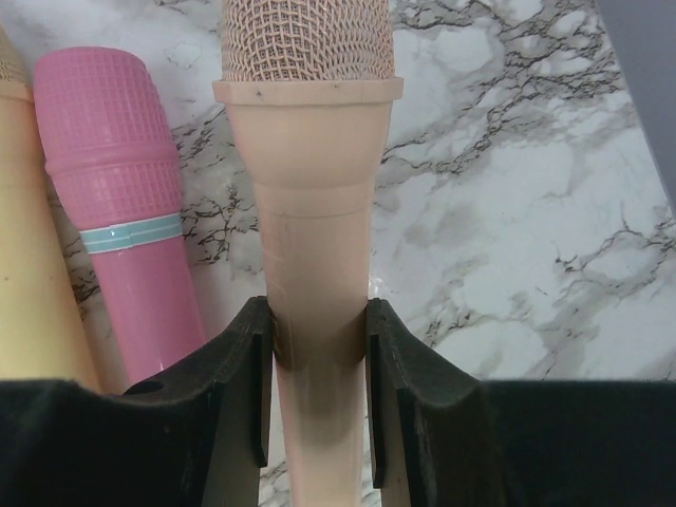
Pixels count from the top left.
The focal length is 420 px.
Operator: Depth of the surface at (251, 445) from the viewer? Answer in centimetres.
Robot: 9.8 centimetres
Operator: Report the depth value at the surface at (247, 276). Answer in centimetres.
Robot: 19.9 centimetres
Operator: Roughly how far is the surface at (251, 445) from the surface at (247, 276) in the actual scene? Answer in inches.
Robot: 4.3 inches
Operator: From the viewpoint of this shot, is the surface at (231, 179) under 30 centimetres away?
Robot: yes
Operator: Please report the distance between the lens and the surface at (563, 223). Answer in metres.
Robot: 0.243 metres
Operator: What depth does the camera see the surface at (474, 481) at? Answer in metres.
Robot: 0.045 metres
